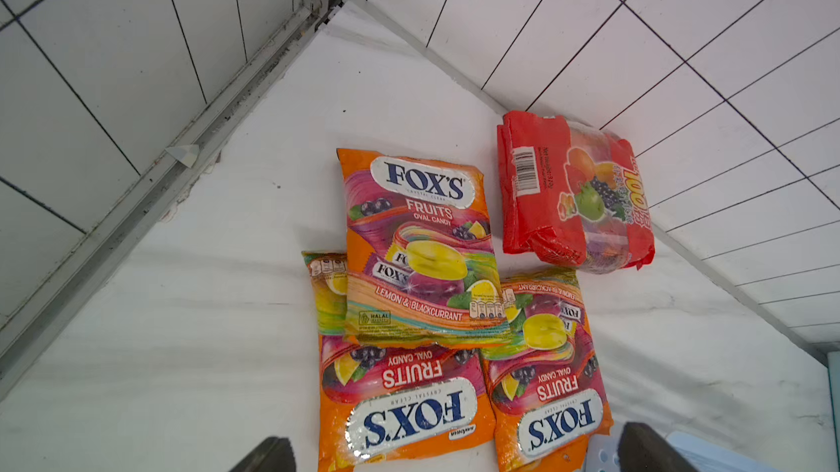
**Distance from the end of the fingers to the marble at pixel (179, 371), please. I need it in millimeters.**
204 millimeters

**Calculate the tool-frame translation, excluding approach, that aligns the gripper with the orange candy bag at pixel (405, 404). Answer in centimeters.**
2.0 centimeters left / 10.4 centimeters down

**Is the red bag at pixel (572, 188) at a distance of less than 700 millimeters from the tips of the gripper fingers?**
yes

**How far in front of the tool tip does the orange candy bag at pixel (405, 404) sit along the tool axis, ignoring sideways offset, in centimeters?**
10.4 centimeters

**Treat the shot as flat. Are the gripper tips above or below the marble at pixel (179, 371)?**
below

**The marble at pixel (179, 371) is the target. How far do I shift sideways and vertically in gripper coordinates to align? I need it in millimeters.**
164 millimeters left / 70 millimeters down

